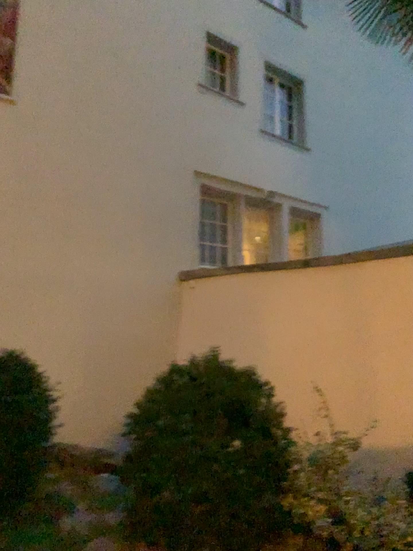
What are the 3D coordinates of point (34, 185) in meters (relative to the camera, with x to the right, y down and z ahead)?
(-1.80, -0.89, 4.85)

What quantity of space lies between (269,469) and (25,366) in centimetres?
153

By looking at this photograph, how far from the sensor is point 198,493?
2244 mm

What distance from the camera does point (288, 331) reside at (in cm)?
488

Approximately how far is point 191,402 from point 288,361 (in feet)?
8.18

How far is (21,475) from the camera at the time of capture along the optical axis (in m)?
2.64

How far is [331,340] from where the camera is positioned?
455 centimetres

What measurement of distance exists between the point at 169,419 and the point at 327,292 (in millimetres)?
2683

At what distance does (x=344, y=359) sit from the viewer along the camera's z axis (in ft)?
14.5

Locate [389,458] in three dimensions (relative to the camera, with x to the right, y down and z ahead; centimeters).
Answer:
(157, 162, 395)

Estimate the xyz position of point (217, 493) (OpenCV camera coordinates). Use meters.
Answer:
(0.06, 1.07, 2.21)

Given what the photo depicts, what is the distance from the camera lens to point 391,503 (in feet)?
7.27

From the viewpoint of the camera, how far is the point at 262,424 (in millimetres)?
2404

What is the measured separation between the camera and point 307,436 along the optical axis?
14.6 ft

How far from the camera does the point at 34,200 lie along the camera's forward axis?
15.9 feet

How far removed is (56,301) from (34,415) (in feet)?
7.67

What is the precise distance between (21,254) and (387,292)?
11.8ft
